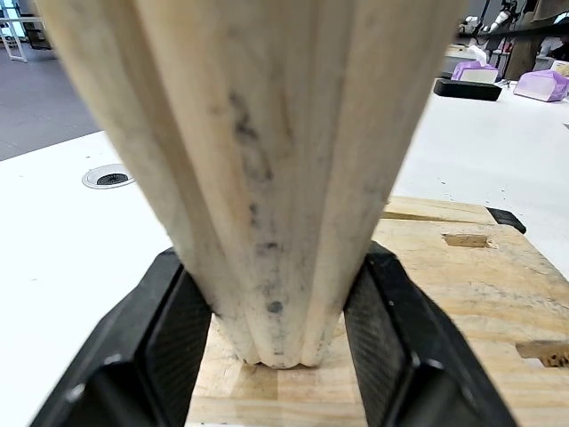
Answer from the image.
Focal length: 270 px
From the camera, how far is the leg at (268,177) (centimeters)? ~4.5 cm.
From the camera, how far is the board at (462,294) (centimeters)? ~13.3 cm.
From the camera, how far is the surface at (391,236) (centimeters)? ~16.8 cm.
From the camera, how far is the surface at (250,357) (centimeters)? ~10.3 cm.
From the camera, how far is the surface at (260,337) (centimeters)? ~8.8 cm.
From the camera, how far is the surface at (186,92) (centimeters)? ~3.6 cm.
